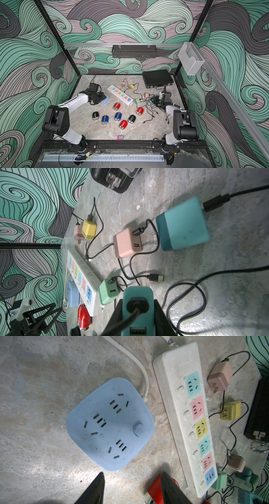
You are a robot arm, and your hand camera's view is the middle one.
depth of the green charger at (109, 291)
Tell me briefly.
Along the camera's viewing axis, the green charger at (109, 291) is 19.0 cm out.

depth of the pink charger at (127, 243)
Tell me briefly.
Along the camera's viewing axis, the pink charger at (127, 243) is 15.0 cm out.

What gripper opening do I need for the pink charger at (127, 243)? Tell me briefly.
The pink charger at (127, 243) is roughly 5.0 cm across.

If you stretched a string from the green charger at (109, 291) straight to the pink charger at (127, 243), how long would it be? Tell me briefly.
The distance from the green charger at (109, 291) to the pink charger at (127, 243) is 10.5 cm.

